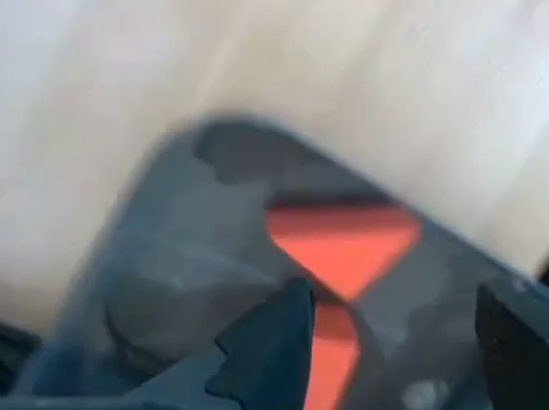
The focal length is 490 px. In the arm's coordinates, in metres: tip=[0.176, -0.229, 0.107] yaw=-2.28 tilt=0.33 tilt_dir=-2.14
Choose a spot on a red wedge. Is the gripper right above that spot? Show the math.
Red wedge: at (344, 242)
Spot straight below the gripper: (278, 183)
Gap right in the image ≈ 0.019 m
Gap up in the image ≈ -0.017 m
Image right, in the arm's axes = (cos(yaw), sin(yaw)) = (cos(-2.28), sin(-2.28)) = (-0.651, -0.759)
Image up, in the arm's axes = (-sin(yaw), cos(yaw)) = (0.759, -0.651)
Move = gap right × image right + gap up × image up = 0.019 × (-0.651, -0.759) + (-0.017) × (0.759, -0.651) = (-0.025, -0.003) m
Goal = tip + move = (0.176, -0.229) + (-0.025, -0.003) = (0.151, -0.232) m
Length of the move = √((-0.025)² + (-0.003)²) = 0.025 m
Lined up (within 0.02 m)? 0.025 ≥ 0.02, so no
